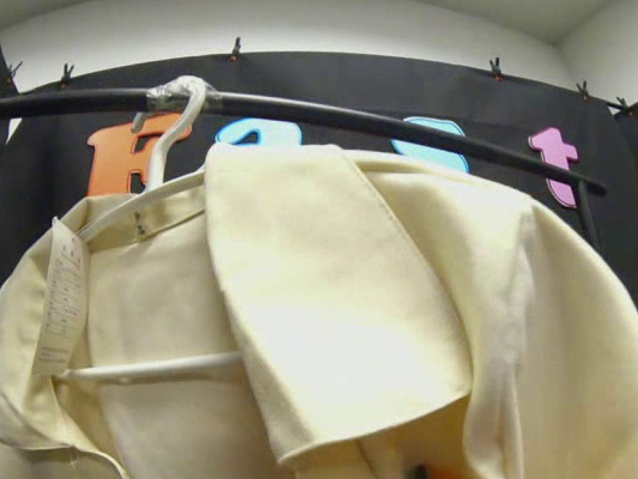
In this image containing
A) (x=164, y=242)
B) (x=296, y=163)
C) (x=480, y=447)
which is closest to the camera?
(x=480, y=447)

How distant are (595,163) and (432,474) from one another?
1200 mm

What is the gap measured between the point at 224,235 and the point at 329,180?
0.048m

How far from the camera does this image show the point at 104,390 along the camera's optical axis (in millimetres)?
201

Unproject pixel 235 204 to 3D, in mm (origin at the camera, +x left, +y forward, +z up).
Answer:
(35, 158, 17)

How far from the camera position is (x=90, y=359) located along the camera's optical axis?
0.212 meters

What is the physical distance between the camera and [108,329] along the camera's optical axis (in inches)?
8.30

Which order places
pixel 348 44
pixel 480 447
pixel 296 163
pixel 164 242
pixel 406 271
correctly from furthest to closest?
pixel 348 44
pixel 164 242
pixel 296 163
pixel 406 271
pixel 480 447

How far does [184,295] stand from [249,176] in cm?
8.1

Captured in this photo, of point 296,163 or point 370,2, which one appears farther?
point 370,2

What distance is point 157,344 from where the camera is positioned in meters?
0.194

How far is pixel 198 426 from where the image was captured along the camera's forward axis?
0.569ft

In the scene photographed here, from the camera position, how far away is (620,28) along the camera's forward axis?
131.2 centimetres

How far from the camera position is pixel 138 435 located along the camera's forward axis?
0.184 metres

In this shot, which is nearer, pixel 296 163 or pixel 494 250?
pixel 494 250

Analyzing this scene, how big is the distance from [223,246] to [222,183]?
0.037 meters

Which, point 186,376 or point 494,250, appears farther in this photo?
point 186,376

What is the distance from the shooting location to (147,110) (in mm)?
234

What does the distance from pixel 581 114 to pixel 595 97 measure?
19.1cm

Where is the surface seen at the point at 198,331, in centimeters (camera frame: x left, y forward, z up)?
(6.4, 18.7, -5.1)

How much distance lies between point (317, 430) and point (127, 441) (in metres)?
0.166

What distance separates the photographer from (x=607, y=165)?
3.065ft

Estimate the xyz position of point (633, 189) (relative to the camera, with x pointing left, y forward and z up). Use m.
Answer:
(-0.971, 0.915, 0.220)
